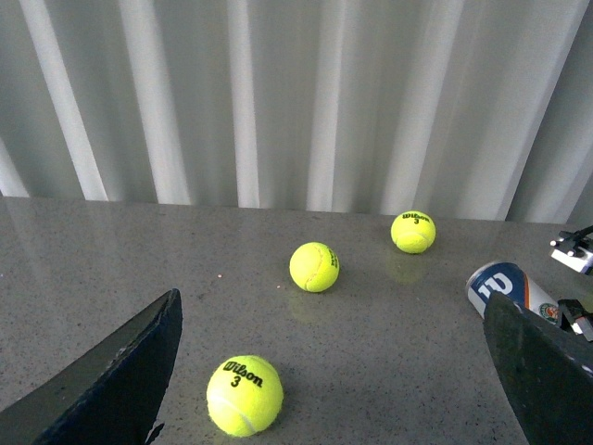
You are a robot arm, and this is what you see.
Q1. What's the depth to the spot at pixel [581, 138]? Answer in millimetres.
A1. Roughly 625 millimetres.

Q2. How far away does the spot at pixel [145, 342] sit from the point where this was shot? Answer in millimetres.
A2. It's about 78 millimetres away.

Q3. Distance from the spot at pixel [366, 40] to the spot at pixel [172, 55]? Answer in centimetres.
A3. Straight line: 29.8 centimetres.

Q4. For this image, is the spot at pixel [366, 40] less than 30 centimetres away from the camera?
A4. no

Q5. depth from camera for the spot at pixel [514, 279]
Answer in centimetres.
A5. Roughly 41.3 centimetres from the viewpoint.

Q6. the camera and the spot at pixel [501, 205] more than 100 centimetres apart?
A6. no

